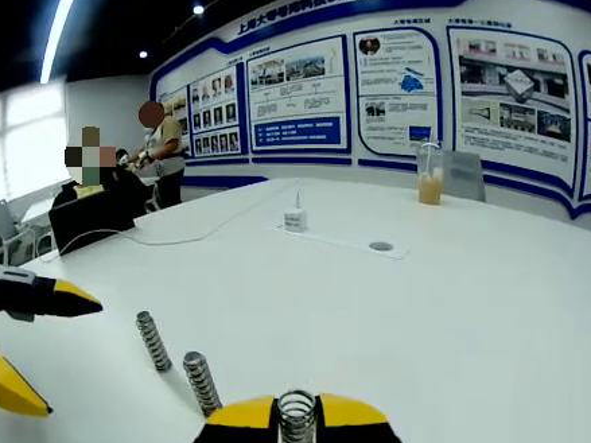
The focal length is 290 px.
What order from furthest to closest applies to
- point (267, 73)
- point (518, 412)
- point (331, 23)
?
point (267, 73) → point (331, 23) → point (518, 412)

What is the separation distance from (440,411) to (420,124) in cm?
210.3

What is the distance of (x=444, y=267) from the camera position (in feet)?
1.219

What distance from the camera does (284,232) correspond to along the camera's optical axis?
546mm

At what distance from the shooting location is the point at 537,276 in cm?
31.8

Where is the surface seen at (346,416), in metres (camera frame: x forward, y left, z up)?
(0.076, -0.017, -0.064)

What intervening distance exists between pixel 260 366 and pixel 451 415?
0.159 metres

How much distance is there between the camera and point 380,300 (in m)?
0.300

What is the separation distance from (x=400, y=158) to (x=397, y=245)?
1818 mm

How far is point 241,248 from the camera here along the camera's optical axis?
1.566 ft

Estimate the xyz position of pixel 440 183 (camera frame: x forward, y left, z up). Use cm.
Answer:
(72.0, -40.5, 11.7)

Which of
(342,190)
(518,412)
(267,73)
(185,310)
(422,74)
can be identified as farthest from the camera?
(267,73)

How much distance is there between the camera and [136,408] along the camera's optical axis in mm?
159

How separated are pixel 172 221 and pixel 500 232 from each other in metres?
0.796

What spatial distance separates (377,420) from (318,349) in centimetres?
16.4

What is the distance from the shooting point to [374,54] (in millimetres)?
1909

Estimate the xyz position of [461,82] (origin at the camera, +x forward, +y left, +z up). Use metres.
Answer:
(1.582, -1.142, 1.028)

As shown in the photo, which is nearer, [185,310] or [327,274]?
[185,310]

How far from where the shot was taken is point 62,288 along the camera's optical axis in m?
0.168

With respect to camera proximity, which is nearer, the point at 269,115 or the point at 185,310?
the point at 185,310

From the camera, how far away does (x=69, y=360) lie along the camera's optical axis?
19.9cm

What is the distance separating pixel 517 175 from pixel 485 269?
5.749ft

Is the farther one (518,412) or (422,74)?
(422,74)
